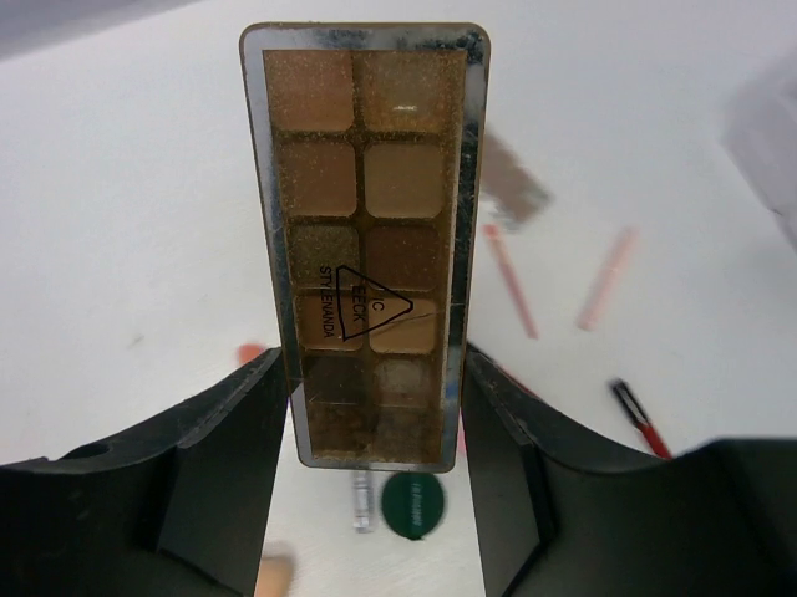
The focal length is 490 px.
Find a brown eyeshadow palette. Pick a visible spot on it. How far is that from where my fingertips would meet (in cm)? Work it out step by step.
Where the fingertips would meet: pixel (375, 362), depth ≈ 14.9 cm
Brown eyeshadow palette: pixel (366, 112), depth ≈ 10.5 cm
Forward = object depth - fingertip depth = 10.5 - 14.9 = -4.4 cm
Right of the fingertips ≈ 0.0 cm
Down from the fingertips ≈ -5.9 cm
Distance = sqrt(forward^2 + right^2 + down^2) = sqrt((-4.4)^2 + 0.0^2 + (-5.9)^2) = 7.4 cm
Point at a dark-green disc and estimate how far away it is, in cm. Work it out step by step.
Position in the image: (414, 498)
Edges: (381, 506), (443, 506)
Apparent size = 443 - 381 = 62 px
Actual size ≈ 4.8 cm
Depth = focal length * actual size / apparent size = 490 * 4.8 / 62 = 37.9 cm
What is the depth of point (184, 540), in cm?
7.5
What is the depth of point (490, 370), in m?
0.126
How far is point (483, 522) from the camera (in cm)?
11.4
